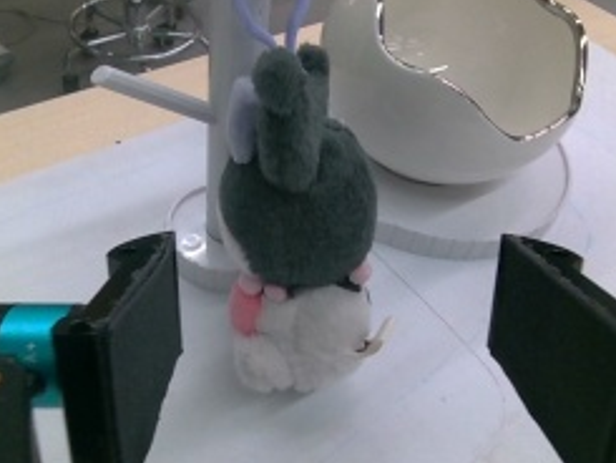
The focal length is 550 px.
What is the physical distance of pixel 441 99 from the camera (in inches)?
9.34

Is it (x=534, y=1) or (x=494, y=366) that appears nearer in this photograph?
(x=494, y=366)

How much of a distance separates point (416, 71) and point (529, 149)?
0.070 m

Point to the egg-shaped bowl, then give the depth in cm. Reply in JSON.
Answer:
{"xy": [458, 64], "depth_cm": 32.3}

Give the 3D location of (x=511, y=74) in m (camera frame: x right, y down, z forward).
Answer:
(0.113, -0.088, 0.312)

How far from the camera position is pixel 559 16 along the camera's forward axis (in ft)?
0.967

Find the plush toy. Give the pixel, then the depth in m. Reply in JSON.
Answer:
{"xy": [297, 215], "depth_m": 0.172}

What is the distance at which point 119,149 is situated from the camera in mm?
303

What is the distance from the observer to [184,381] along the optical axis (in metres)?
0.220

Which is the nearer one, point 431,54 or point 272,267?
point 272,267

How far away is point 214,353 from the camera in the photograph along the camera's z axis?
23.1 centimetres

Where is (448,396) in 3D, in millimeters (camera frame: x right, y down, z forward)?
(60, 71, 235)

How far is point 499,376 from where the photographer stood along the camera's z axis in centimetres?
24.6

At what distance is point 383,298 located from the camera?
10.42 inches

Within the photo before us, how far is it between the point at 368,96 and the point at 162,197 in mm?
117

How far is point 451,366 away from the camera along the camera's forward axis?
0.245 m

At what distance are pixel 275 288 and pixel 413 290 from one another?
98mm

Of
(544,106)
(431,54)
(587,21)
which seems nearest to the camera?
(544,106)

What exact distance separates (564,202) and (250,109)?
0.725ft
